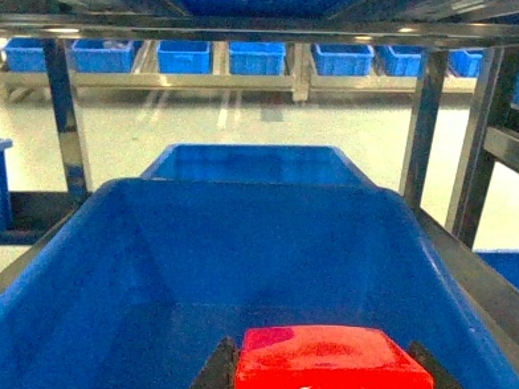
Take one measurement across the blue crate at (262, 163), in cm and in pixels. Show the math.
Physical size ≈ 34.3 cm
Edges: (155, 161), (357, 166)
Apparent size = √((357 - 155)² + (166 - 161)²) = 202 px
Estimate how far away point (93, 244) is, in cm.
52.1
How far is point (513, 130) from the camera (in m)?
0.924
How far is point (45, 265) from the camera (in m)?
0.412
